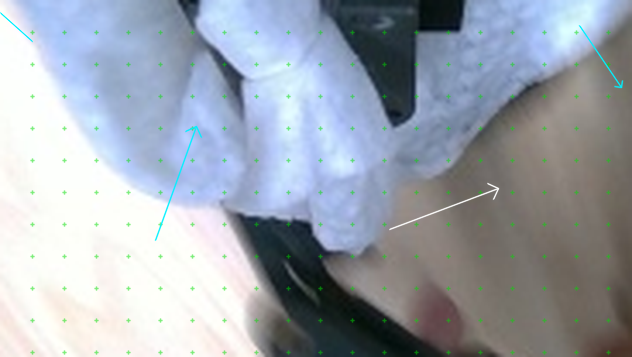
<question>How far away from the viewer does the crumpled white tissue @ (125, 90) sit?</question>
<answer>It's roughly 0.090 meters from the lens.</answer>
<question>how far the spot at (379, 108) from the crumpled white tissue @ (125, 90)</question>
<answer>Close to 0.030 meters.</answer>
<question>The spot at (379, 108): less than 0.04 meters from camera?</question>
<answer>no</answer>
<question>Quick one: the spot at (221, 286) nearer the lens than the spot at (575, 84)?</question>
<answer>no</answer>
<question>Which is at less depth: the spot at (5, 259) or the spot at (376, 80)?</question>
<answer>The spot at (376, 80) is closest.</answer>
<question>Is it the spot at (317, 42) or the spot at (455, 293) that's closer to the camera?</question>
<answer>The spot at (317, 42), by the look of it.</answer>
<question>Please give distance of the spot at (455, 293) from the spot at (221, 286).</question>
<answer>Around 0.057 meters, point to point.</answer>
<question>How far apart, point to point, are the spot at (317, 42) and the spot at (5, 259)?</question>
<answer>Best guess: 0.136 meters.</answer>
